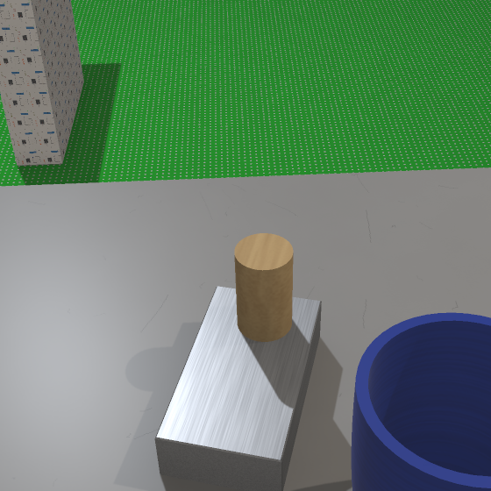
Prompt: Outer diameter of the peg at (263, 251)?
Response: 2cm.

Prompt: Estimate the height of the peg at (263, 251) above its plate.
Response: 4cm.

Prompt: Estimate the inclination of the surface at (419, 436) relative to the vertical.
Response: 8°.

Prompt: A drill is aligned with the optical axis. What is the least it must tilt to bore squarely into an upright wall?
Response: 39°.

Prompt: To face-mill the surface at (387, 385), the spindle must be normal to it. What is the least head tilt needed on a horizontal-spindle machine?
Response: 1°.

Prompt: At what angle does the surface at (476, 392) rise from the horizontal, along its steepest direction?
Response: 88°.

